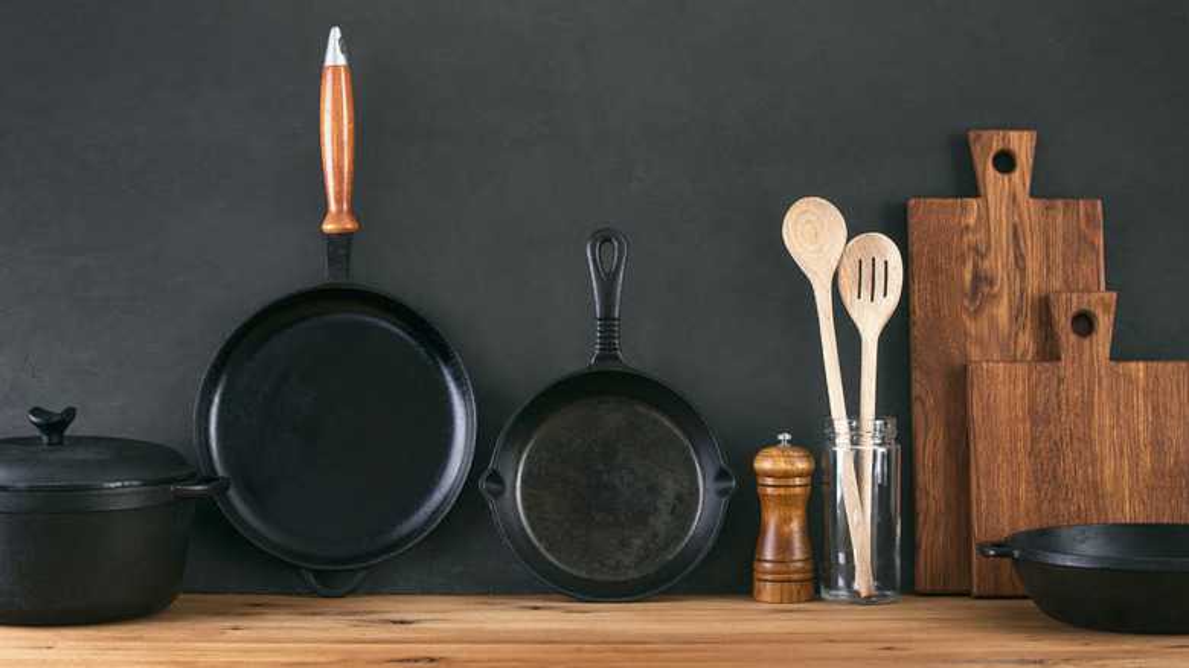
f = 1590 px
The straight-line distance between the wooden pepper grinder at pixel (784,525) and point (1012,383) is 21 centimeters.
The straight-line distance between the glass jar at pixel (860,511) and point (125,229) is 64 centimeters.
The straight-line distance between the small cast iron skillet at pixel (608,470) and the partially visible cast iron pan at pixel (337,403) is 23 centimeters.
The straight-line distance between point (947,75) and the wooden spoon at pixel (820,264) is 20 centimeters.
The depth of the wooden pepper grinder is 123 centimeters.
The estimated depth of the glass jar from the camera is 123 centimeters.
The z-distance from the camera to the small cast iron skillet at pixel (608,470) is 127 centimeters.
